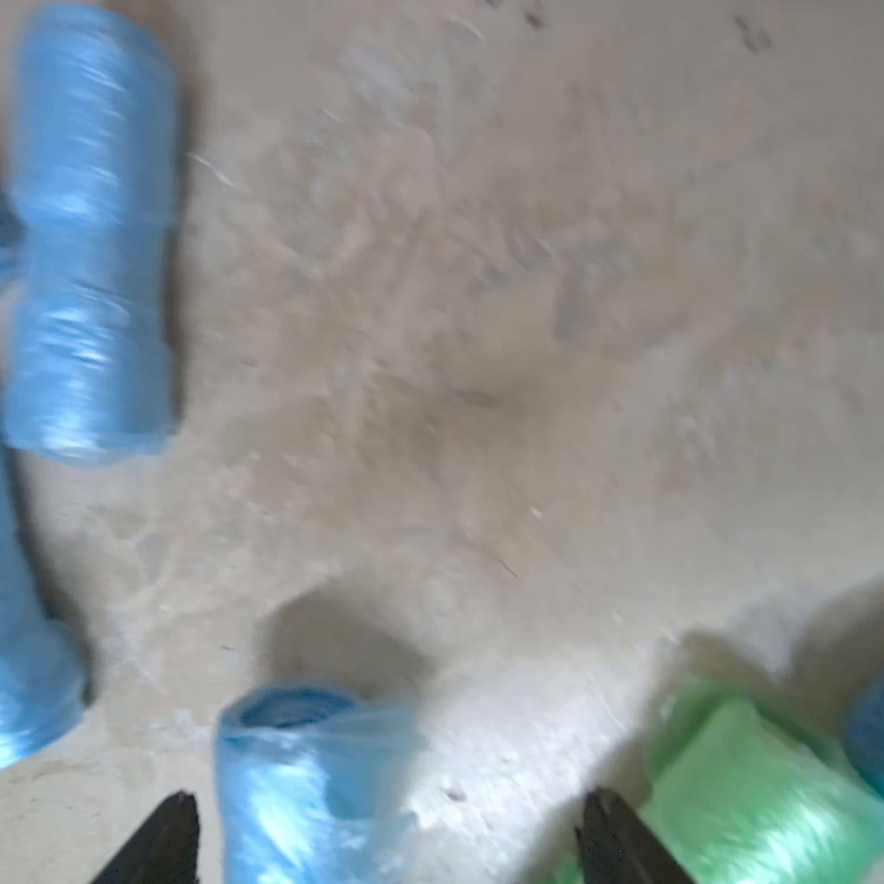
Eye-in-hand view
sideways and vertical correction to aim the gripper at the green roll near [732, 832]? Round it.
right by 3 inches, down by 1 inch
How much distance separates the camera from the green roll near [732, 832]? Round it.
about 5 inches
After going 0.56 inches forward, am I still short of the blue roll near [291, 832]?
yes
